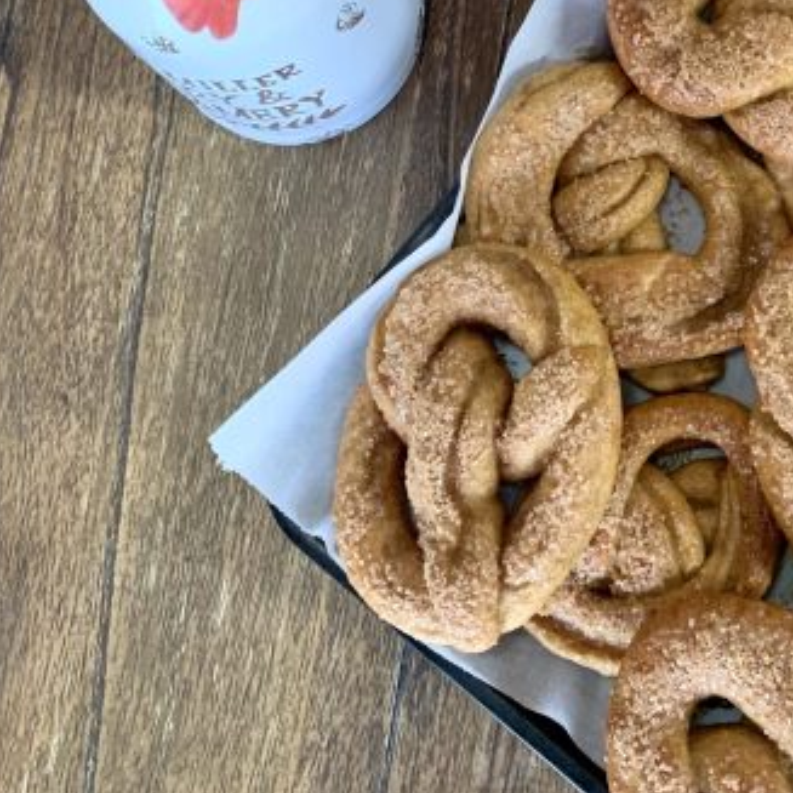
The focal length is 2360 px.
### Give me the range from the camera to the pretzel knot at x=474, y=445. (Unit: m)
Approximately 0.665 meters.

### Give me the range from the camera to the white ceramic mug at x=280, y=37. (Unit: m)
Approximately 0.650 meters.

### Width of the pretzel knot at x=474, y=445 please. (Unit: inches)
Somewhere near 3.0 inches.

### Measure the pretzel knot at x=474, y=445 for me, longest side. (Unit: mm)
Estimated 112 millimeters.

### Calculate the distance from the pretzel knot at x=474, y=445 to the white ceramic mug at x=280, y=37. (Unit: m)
0.126 meters or so.

